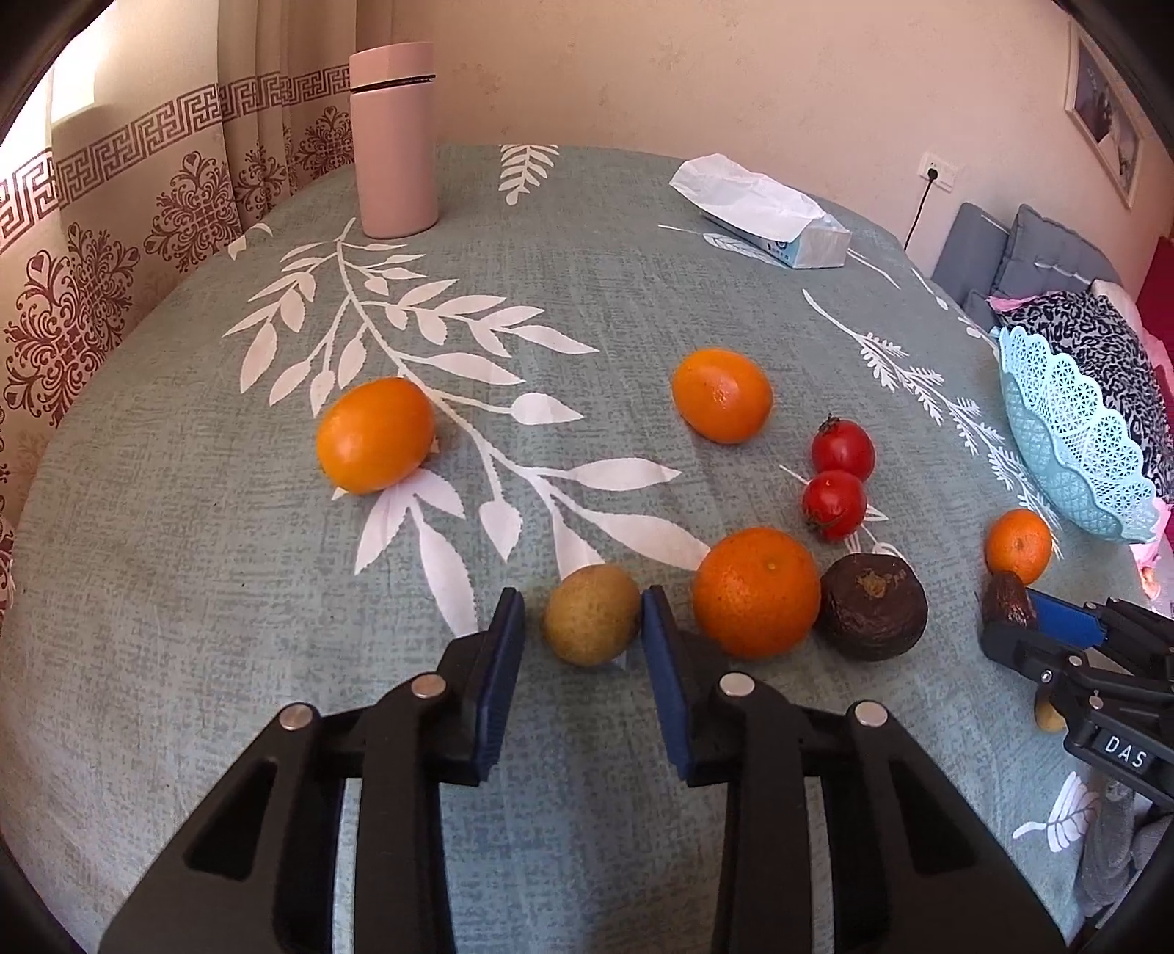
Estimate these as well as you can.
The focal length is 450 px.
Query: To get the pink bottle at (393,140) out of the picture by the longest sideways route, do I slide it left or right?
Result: right
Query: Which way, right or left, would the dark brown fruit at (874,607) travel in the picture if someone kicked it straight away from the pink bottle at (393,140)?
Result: right
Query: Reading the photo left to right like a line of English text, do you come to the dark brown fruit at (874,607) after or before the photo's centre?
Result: after
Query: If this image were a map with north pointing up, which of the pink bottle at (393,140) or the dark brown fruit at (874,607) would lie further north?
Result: the pink bottle
